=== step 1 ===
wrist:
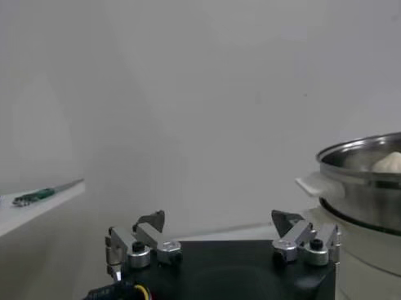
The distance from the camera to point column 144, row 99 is 66.5 cm.
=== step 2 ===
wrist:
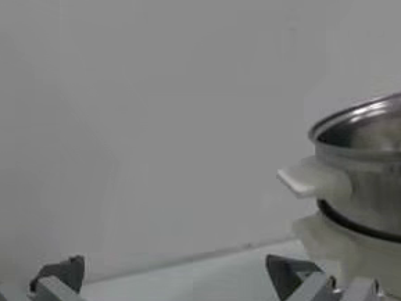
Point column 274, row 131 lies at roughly 73.3 cm from the camera.
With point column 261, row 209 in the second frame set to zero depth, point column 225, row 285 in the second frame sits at -11.0 cm.
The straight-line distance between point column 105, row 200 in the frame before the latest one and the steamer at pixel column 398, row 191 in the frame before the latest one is 63.5 cm.
